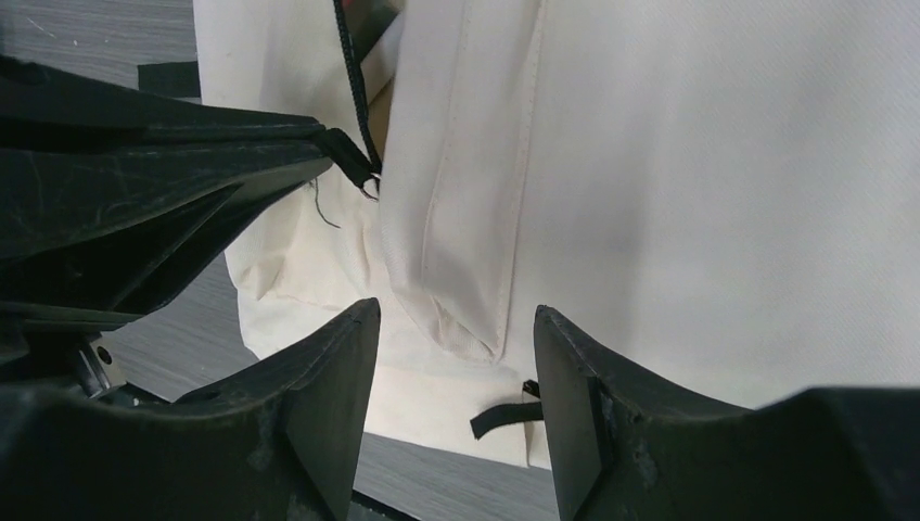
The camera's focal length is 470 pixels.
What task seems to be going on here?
Handling a cloth bag by its cord
How much do the fingers need to go left or right to get in line with the bag at <467, 239>? A rough figure will do. Reply in plain English.
My estimate is 5 mm to the right.
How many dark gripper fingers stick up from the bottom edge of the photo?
There are two gripper fingers at the bottom edge.
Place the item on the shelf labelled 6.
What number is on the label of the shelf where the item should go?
Shelf 6
With 80 mm more along my pointing direction, would I still be short of the bag at <467, 239>? Answer yes or no.
No
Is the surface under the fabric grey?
Yes, it is grey
